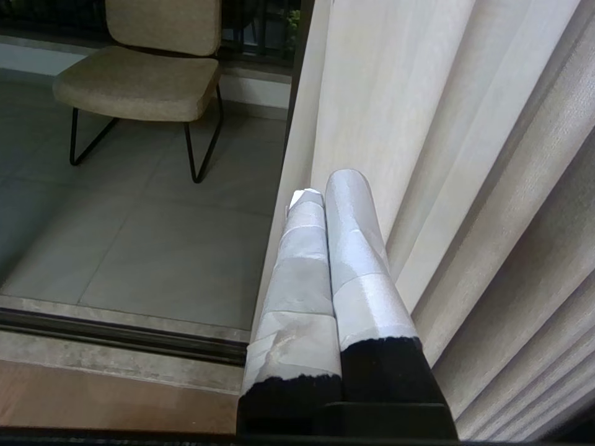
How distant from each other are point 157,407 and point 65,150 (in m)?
1.396

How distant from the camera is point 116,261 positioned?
1485 mm

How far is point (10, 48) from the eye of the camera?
219.0cm

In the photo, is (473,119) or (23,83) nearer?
(473,119)

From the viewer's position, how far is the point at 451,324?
0.502 m

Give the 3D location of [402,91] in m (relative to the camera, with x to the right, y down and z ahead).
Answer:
(0.103, -0.128, 0.389)

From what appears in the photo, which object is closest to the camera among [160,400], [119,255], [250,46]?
[160,400]

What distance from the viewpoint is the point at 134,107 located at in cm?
158.2

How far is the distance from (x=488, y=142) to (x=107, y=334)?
4.018ft

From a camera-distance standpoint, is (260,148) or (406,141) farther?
(260,148)

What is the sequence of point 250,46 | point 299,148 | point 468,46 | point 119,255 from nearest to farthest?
point 468,46 < point 299,148 < point 119,255 < point 250,46

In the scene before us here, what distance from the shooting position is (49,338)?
1195 mm

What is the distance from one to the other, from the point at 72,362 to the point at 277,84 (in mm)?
1667

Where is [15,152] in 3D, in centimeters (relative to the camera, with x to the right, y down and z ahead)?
(-134.7, -33.4, 185.1)

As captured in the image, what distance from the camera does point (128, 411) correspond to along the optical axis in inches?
42.34

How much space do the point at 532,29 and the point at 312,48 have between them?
296 mm

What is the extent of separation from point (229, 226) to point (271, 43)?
1.092 meters

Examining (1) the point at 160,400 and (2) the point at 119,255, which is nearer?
(1) the point at 160,400

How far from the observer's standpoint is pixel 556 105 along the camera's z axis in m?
0.326

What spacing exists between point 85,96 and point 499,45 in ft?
5.417

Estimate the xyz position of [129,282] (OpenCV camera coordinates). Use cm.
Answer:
(-61.3, 22.0, 142.7)

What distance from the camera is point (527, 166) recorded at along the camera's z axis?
36.1 centimetres

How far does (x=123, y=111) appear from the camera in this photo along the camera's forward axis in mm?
1584
